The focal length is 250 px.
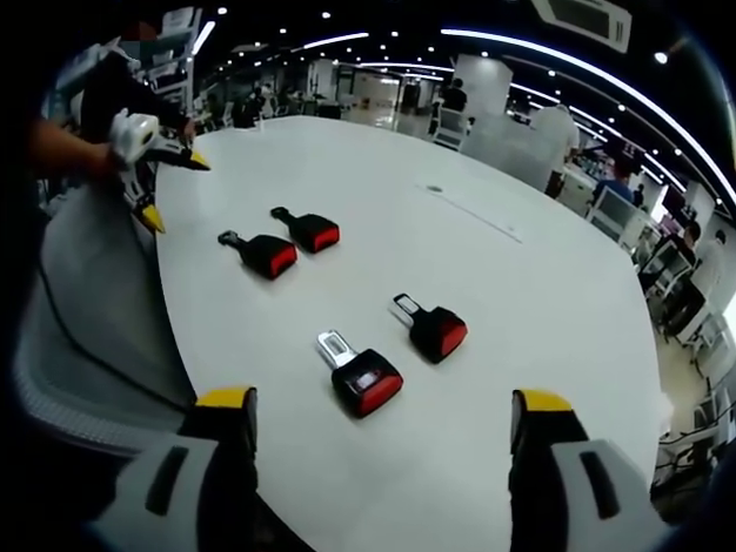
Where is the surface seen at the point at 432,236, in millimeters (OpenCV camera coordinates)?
(108, -67, 408)

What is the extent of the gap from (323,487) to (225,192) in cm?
58.3

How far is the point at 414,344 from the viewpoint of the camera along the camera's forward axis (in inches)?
9.79

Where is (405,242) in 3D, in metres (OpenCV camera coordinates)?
(0.058, -0.053, 0.385)

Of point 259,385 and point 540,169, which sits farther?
point 540,169

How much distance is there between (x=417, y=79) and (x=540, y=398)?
580.7cm

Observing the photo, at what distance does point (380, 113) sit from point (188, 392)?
5.697m

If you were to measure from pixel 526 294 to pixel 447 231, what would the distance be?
17.8 centimetres

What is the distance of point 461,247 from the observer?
397 millimetres

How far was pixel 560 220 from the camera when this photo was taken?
624 millimetres

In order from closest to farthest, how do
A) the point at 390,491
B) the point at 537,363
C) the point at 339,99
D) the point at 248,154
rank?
the point at 390,491 < the point at 537,363 < the point at 248,154 < the point at 339,99

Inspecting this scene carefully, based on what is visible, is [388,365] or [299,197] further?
[299,197]

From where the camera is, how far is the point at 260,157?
0.693m

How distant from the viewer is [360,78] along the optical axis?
4.150m

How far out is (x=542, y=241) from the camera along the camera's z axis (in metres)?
0.473

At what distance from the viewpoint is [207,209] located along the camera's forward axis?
0.421m

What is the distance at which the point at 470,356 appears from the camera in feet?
0.793

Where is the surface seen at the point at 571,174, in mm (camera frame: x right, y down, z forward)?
(2105, -1083, 1770)

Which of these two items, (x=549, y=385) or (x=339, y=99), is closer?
(x=549, y=385)

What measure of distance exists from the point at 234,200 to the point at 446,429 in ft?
1.745

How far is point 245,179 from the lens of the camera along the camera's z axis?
1.792 feet

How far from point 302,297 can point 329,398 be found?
124 mm

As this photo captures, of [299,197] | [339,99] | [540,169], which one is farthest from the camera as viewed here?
[339,99]
